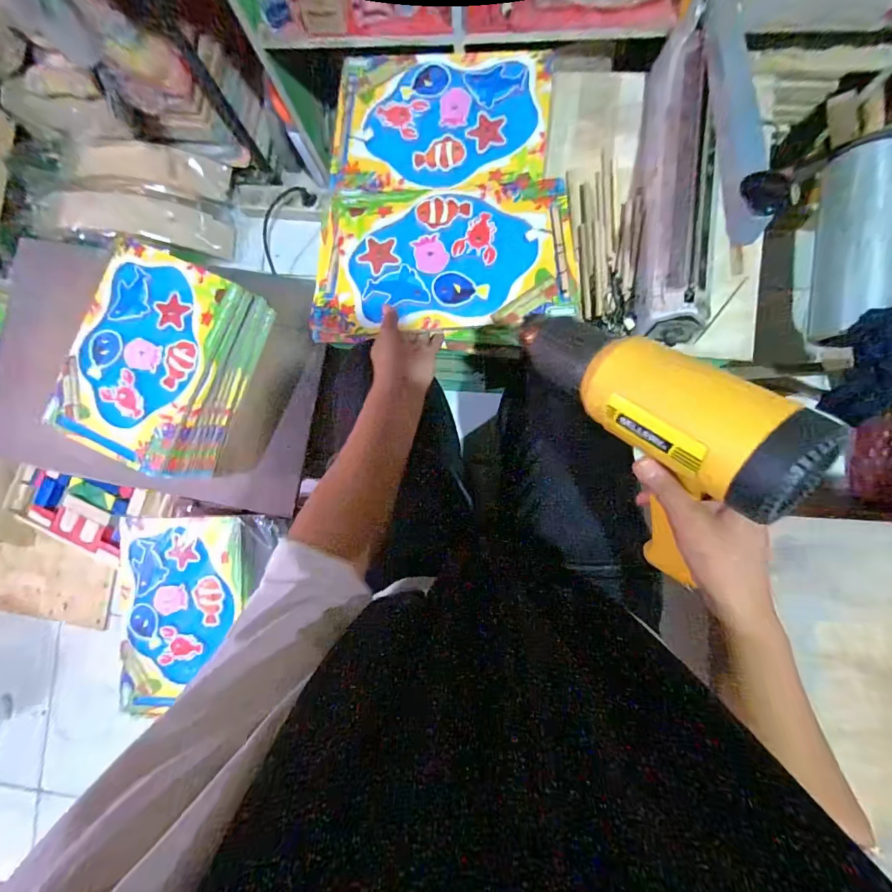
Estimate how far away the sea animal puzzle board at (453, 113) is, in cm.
60.6
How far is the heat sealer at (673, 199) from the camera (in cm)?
54.4
